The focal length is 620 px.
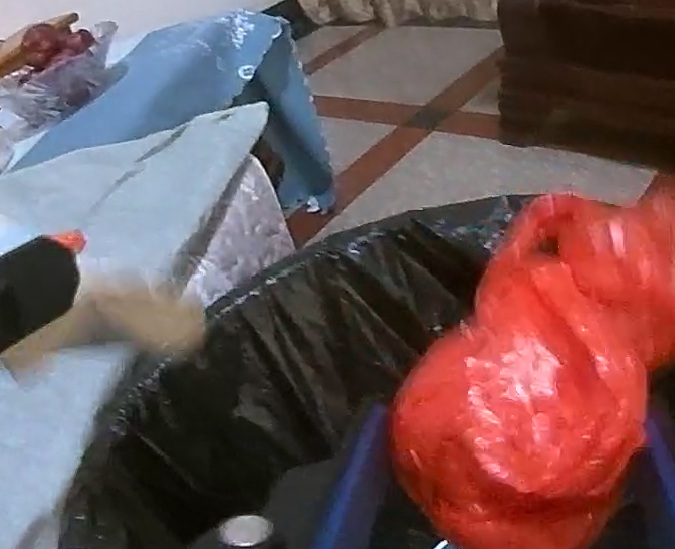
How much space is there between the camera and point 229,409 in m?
0.34

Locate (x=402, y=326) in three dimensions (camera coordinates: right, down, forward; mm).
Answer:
(38, 30, 363)

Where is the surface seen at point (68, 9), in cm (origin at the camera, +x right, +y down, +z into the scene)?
(-102.7, -90.3, 193.9)

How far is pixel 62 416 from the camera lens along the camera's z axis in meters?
0.35

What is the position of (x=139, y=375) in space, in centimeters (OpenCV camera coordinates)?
(-11.2, 5.4, 32.7)

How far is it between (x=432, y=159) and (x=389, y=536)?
1.19 meters

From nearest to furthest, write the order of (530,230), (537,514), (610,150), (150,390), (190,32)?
1. (537,514)
2. (530,230)
3. (150,390)
4. (190,32)
5. (610,150)

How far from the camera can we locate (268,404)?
0.35 m

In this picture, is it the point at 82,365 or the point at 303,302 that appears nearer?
the point at 303,302

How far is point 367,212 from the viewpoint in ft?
4.47

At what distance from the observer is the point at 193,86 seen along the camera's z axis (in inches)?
37.95

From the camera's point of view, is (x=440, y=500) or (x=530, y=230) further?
(x=530, y=230)

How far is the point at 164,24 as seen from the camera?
7.410 feet

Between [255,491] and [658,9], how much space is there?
3.558 feet

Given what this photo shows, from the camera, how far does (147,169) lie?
610 millimetres

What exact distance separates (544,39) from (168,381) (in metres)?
1.13

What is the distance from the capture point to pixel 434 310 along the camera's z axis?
0.36m

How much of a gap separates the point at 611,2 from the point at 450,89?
72.8cm

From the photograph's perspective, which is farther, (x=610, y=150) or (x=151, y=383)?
(x=610, y=150)

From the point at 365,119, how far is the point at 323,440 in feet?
4.86

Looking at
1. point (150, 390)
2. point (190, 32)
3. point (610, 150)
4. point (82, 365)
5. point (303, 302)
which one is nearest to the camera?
point (150, 390)

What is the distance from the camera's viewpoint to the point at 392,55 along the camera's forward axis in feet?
6.91

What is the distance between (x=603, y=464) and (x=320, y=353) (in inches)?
10.89
